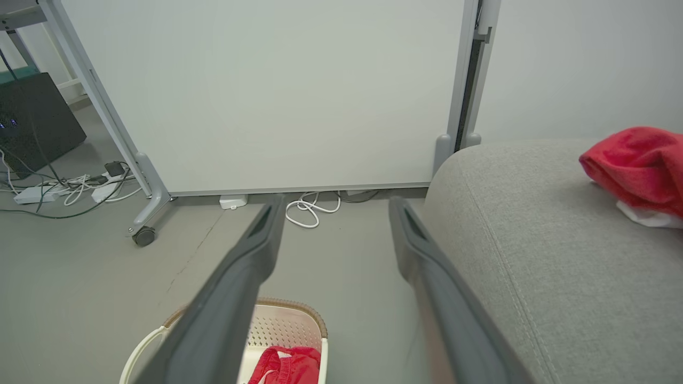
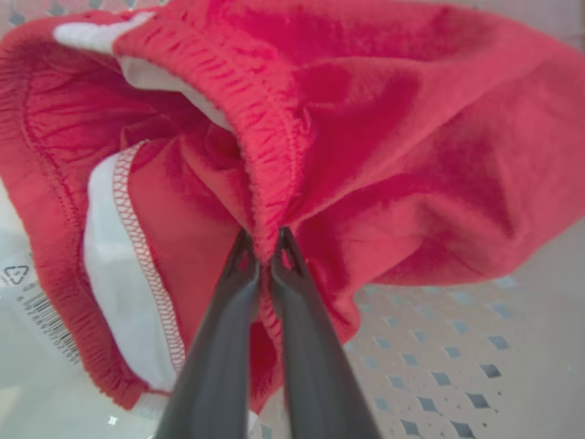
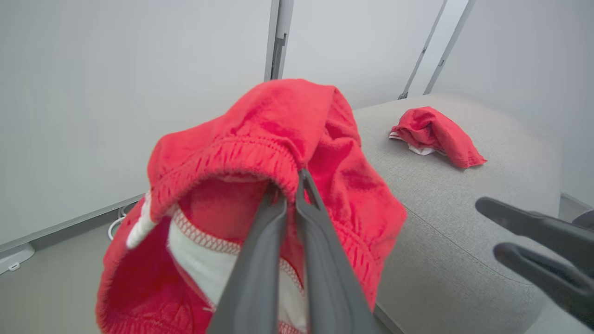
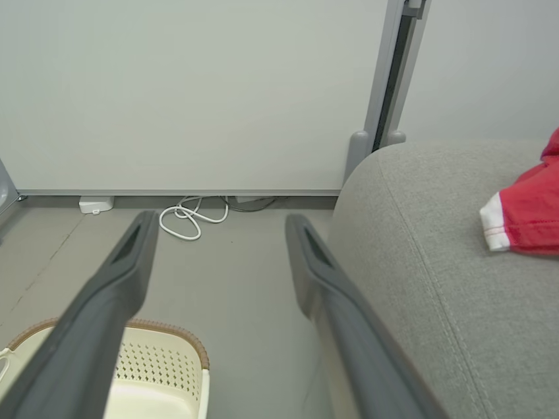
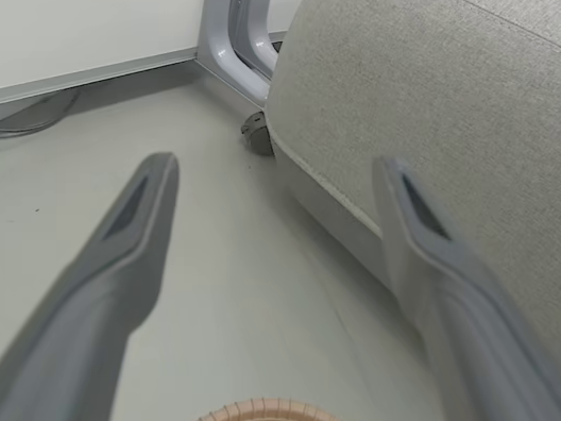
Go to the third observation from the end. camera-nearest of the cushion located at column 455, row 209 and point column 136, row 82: cushion located at column 455, row 209
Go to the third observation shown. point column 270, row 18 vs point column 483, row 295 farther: point column 270, row 18
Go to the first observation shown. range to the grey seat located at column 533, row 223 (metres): 0.27
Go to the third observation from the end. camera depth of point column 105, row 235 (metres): 0.59
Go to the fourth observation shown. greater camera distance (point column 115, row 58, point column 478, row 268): point column 115, row 58
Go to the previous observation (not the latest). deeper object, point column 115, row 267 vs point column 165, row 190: point column 165, row 190
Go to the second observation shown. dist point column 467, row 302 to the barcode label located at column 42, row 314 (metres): 0.19
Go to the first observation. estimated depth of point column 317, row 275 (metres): 0.67
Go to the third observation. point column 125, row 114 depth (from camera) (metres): 0.49
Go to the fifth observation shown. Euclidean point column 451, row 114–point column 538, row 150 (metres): 0.07
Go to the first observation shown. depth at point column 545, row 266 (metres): 0.23
